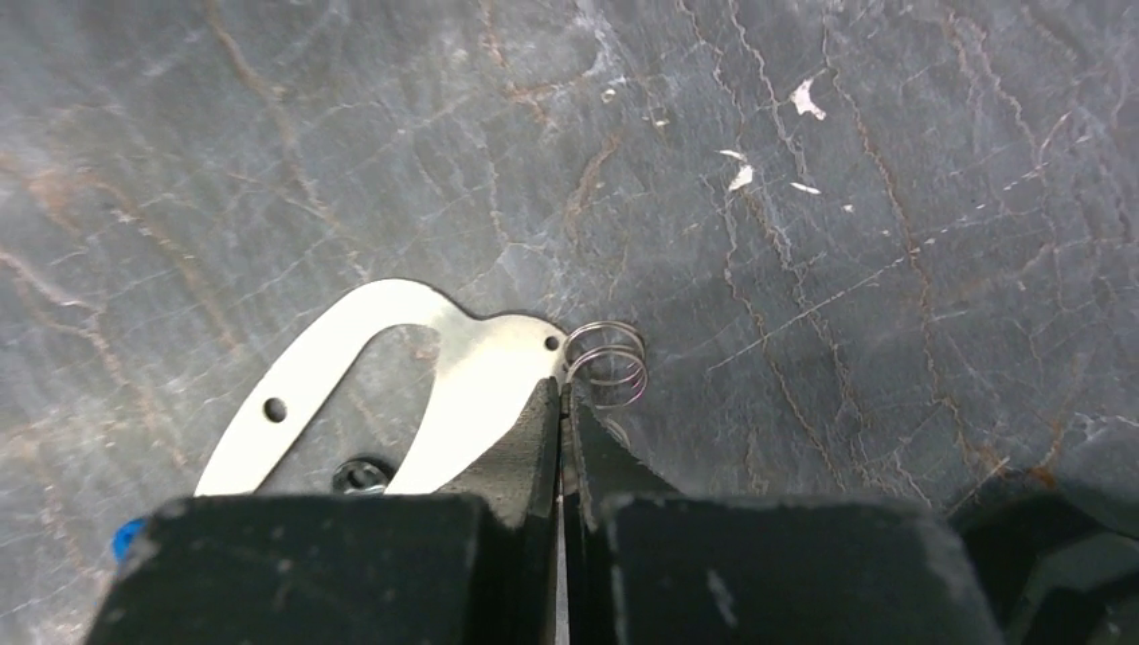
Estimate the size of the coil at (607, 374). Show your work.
Real span ≈ 2.7 cm
Opposite edges: (607, 320), (607, 409)
Span in the image = 409 − 320 = 89 px
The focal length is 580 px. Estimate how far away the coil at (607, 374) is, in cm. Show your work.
Distance = focal length × real span ÷ span in the image = 580 × 2.7 ÷ 89 = 17.6 cm
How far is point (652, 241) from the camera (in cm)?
16.3
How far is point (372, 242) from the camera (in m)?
0.167
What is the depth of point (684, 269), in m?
0.164
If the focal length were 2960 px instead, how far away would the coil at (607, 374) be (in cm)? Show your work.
Distance = focal length × real span ÷ span in the image = 2960 × 2.7 ÷ 89 = 89.8 cm
